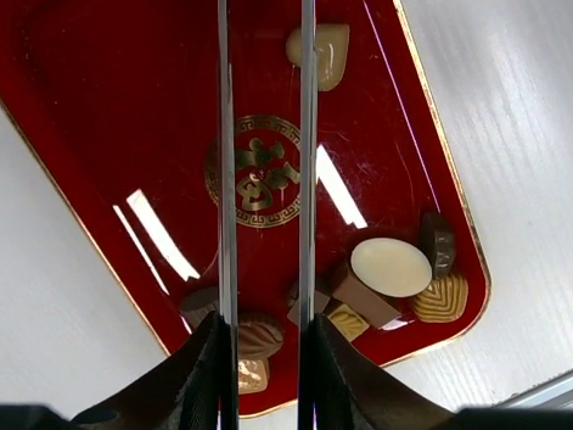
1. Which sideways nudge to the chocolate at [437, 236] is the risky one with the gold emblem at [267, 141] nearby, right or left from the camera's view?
left
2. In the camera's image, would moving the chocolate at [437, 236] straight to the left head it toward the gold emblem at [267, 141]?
yes
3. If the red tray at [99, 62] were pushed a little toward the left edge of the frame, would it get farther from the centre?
yes
